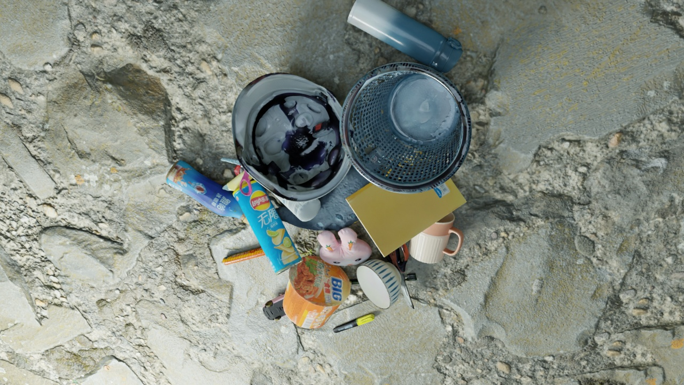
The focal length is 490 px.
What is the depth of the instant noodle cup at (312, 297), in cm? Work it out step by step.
Edges: (341, 267), (293, 323)
True size parallel to the image plane ≈ 17.3 cm
Size in the image = √((341 − 293)² + (323 − 267)²) = 74 px
Distance from the camera = focal length × true size ÷ size in the image = 490 × 17.3 ÷ 74 = 114.6 cm
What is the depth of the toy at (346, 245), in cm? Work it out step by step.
Edges: (319, 250), (371, 250)
True size parallel to the image plane ≈ 12.0 cm
Size in the image = 371 − 319 = 52 px
Distance from the camera = focal length × true size ÷ size in the image = 490 × 12.0 ÷ 52 = 113.1 cm
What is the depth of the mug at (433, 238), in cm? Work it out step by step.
Edges: (414, 259), (459, 229)
True size parallel to the image plane ≈ 11.6 cm
Size in the image = √((459 − 414)² + (259 − 229)²) = 54 px
Distance from the camera = focal length × true size ÷ size in the image = 490 × 11.6 ÷ 54 = 105.3 cm
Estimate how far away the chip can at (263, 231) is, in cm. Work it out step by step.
Edges: (243, 181), (289, 267)
True size parallel to the image plane ≈ 22.1 cm
Size in the image = √((289 − 243)² + (267 − 181)²) = 98 px
Distance from the camera = focal length × true size ÷ size in the image = 490 × 22.1 ÷ 98 = 110.5 cm
